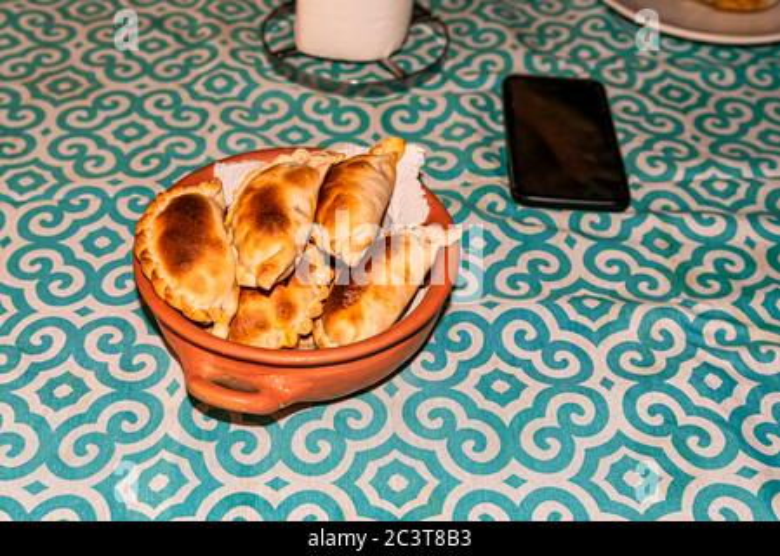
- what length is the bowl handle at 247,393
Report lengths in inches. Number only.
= 2.3
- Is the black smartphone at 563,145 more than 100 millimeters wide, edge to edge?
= No
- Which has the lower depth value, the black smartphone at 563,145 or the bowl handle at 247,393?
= bowl handle
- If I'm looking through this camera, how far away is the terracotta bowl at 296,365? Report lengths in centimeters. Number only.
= 64.8
